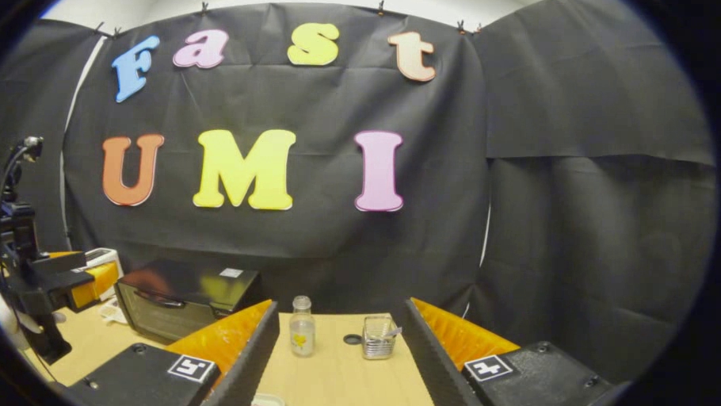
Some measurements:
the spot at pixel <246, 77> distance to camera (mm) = 747
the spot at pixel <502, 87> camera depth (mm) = 773
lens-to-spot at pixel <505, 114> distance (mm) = 773
